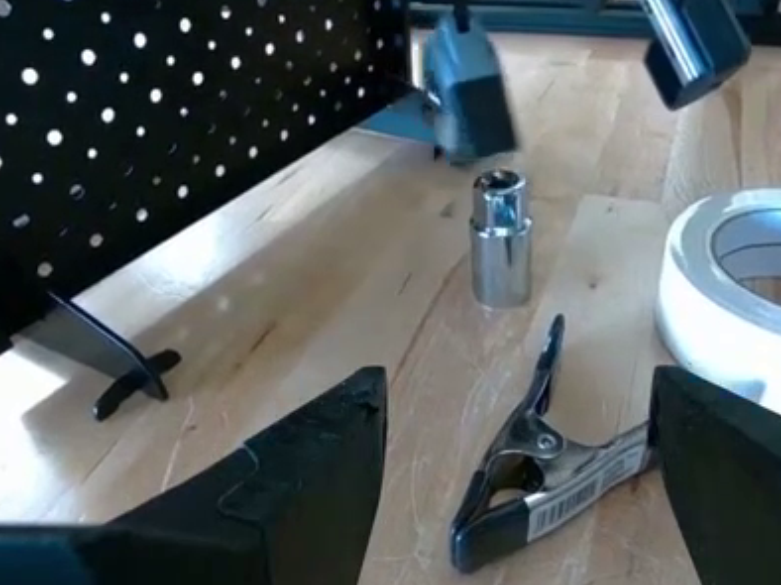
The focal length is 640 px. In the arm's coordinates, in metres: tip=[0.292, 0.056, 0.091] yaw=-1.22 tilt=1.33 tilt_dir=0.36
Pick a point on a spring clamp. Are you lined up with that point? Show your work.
Spring clamp: at (526, 459)
Going straight down, the gripper lands: below the picture
Gap right in the picture ~ 0.004 m
Gap up in the picture ~ 0.054 m
Picture right, in the arm's axes = (cos(yaw), sin(yaw)) = (cos(-1.22), sin(-1.22)) = (0.344, -0.939)
Picture up, in the arm's axes = (-sin(yaw), cos(yaw)) = (0.939, 0.344)
Move = gap right * picture right + gap up * picture up = 0.004 * (0.344, -0.939) + 0.054 * (0.939, 0.344) = (0.052, 0.015) m
New position = tip + move = (0.292, 0.056) + (0.052, 0.015) = (0.344, 0.071) m
Distance to move = sqrt(0.052**2 + 0.015**2) = 0.054 m
Lined up (within 0.02 m)? 0.054 >= 0.02, so no
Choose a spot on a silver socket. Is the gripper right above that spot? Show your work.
Silver socket: at (504, 242)
Going straight down, the gripper lands: below the picture
Gap right in the picture ~ 0.002 m
Gap up in the picture ~ 0.151 m
Picture right, in the arm's axes = (cos(yaw), sin(yaw)) = (cos(-1.22), sin(-1.22)) = (0.344, -0.939)
Picture up, in the arm's axes = (-sin(yaw), cos(yaw)) = (0.939, 0.344)
Move = gap right * picture right + gap up * picture up = 0.002 * (0.344, -0.939) + 0.151 * (0.939, 0.344) = (0.142, 0.050) m
New position = tip + move = (0.292, 0.056) + (0.142, 0.050) = (0.434, 0.106) m
Distance to move = sqrt(0.142**2 + 0.050**2) = 0.151 m
Lined up (within 0.02 m)? 0.151 >= 0.02, so no
